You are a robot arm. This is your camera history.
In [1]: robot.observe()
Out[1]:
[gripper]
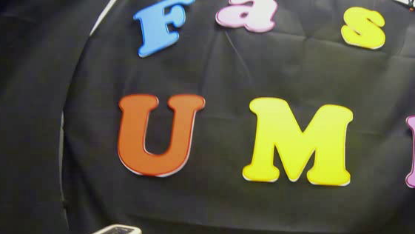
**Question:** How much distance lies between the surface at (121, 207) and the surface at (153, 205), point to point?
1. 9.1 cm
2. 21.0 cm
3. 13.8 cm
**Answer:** 3

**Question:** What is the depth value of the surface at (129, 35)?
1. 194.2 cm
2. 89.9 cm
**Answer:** 2

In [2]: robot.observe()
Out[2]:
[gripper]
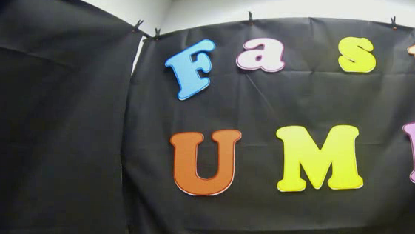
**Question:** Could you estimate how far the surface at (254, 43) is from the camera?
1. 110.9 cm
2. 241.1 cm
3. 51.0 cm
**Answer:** 1

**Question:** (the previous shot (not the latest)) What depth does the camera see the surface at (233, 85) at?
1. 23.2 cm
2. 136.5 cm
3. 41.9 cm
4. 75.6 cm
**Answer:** 4

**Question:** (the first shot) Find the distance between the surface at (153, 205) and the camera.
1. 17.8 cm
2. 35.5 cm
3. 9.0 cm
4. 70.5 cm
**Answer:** 4

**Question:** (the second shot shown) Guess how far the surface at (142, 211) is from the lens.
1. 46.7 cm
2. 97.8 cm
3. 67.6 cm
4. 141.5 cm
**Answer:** 2

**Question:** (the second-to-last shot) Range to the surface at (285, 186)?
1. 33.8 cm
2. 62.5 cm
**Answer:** 2

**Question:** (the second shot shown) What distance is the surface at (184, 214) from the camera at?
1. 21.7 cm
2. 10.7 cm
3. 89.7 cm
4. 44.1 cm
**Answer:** 3

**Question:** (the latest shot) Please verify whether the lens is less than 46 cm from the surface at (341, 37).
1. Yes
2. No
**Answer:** 2

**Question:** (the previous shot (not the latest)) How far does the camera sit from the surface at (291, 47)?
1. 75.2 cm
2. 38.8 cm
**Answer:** 1

